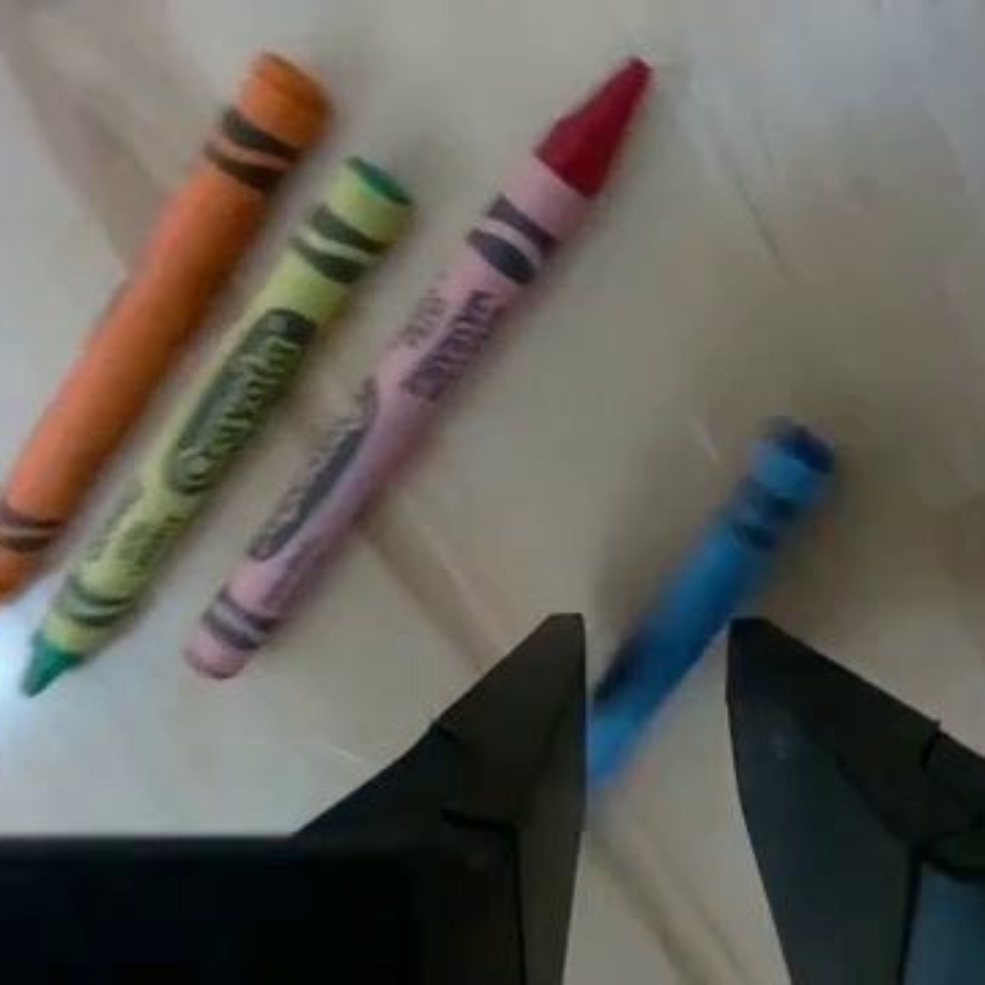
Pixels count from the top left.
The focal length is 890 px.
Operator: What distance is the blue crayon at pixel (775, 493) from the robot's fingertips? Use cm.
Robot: 2.5 centimeters
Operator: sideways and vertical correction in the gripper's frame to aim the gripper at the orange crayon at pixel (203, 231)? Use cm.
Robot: left: 5.4 centimeters, up: 5.0 centimeters
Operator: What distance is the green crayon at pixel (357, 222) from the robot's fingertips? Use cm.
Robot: 6.2 centimeters
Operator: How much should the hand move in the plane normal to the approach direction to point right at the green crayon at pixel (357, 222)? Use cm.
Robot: left: 3.5 centimeters, up: 5.1 centimeters
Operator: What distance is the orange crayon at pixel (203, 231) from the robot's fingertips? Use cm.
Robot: 7.4 centimeters
